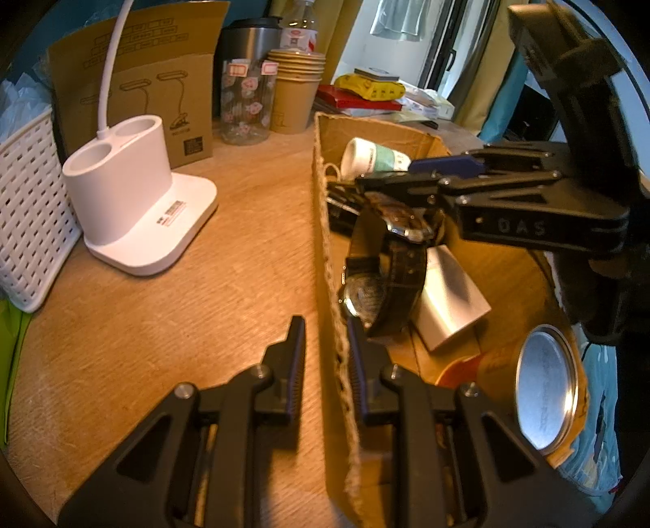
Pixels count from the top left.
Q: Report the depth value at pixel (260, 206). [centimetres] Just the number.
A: 19.8
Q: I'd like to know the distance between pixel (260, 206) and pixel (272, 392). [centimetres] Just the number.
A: 15.8
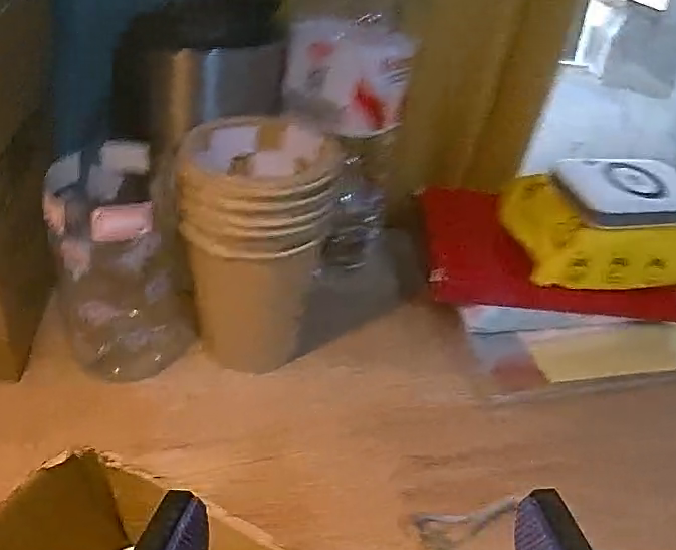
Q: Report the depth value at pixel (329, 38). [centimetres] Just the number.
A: 30.2
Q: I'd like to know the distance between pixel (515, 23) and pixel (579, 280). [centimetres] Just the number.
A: 16.2
